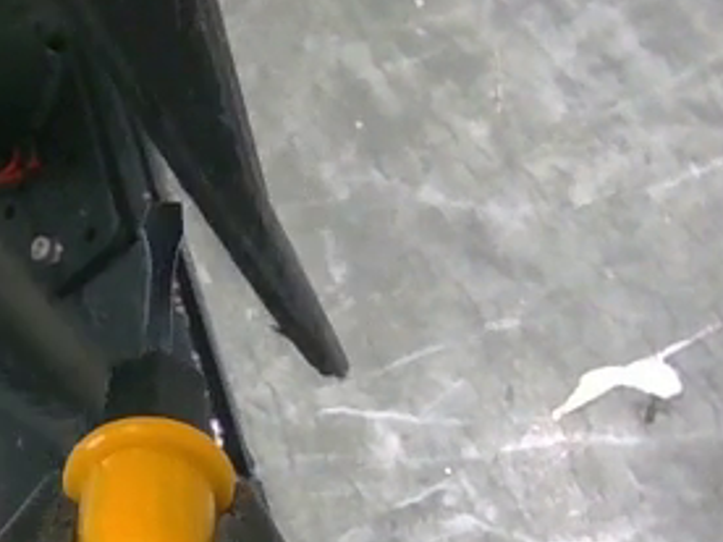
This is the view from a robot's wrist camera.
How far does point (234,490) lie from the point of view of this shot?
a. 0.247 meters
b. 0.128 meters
b

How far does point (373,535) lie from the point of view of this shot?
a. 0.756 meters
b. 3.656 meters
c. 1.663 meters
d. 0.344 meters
d

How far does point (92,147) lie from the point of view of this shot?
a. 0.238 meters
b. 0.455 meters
b

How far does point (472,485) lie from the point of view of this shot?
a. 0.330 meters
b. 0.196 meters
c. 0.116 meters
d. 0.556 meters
a

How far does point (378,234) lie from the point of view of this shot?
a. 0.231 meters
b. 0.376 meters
b

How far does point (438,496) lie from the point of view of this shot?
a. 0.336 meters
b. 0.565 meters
a

